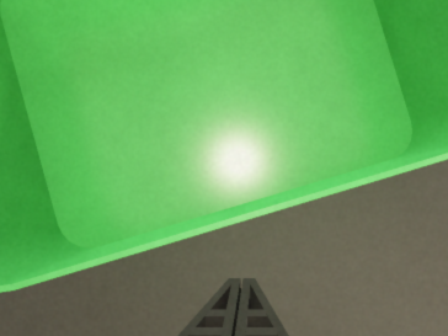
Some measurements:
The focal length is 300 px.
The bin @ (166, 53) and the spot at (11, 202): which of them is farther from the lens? The bin @ (166, 53)
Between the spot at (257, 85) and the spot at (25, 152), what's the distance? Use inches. 6.7 inches
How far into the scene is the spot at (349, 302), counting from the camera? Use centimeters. 22.0 centimeters
